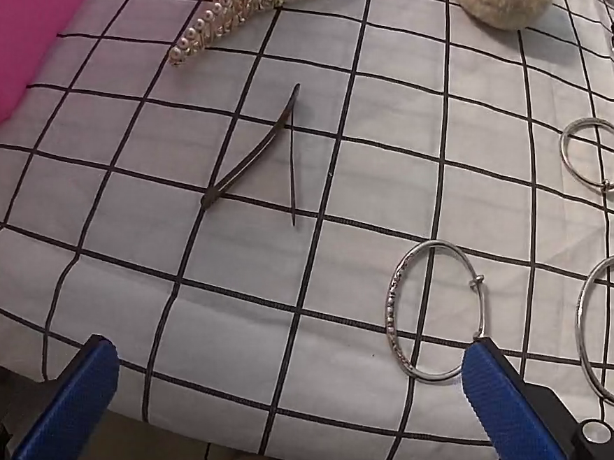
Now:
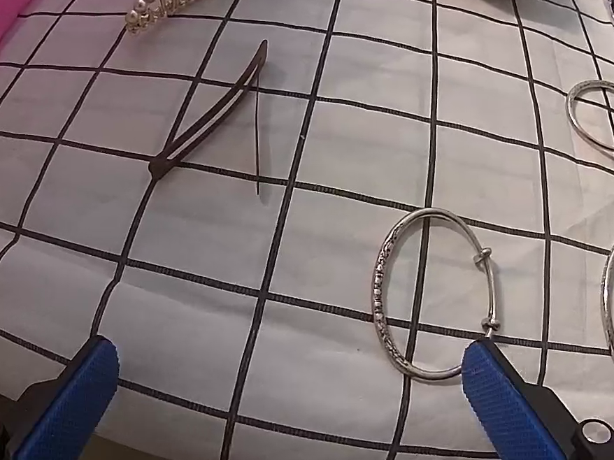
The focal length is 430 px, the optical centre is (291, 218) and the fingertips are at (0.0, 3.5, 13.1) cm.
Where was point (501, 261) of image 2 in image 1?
[492, 285]
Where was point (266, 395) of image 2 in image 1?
[297, 390]
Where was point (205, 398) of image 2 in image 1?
[248, 394]
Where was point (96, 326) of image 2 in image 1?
[159, 336]
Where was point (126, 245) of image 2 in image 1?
[181, 266]
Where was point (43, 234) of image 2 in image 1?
[103, 254]
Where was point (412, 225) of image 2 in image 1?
[420, 254]
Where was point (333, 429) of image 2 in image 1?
[350, 418]
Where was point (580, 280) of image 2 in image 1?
[559, 301]
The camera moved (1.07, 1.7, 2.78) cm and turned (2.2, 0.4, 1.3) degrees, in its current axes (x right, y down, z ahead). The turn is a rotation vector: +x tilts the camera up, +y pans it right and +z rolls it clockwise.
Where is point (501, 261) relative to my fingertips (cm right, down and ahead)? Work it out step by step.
In image 1: (492, 285)
Lens distortion: significant, but it mostly cancels in the depth
With the camera's turn undone = (492, 285) rotated by (-2.2, -0.4, -1.3) degrees = (491, 297)
Disparity in y = 297 - 261 = 36 px
Pixels from centre = 297 - 218 = 79 px
Depth = (focal length * move down - pixels from centre * move ahead) / disparity = (430 * 1.7 - 79 * 2.78) / 36 = (731 - 219.62) / 36 = 511.38 / 36 = 14.2 cm
Right of the camera ~ 7.6 cm
Down from the camera ~ 1.6 cm
Offset = (right, down, depth) - fingertips = (7.6, 1.6, 14.2) - (0.0, 3.5, 13.1) = (7.6, -1.9, 1.1) cm
Would the fingertips close on that exact spot? no
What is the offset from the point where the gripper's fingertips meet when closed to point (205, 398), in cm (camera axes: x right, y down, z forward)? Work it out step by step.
In image 1: (248, 394)
Lens distortion: too large to triangulate
Depth ~ 11.4 cm
Right of the camera ~ -2.5 cm
Down from the camera ~ 5.2 cm
Offset = (right, down, depth) - fingertips = (-2.5, 5.2, 11.4) - (0.0, 3.5, 13.1) = (-2.5, 1.7, -1.7) cm
Would the fingertips close on that exact spot? maybe
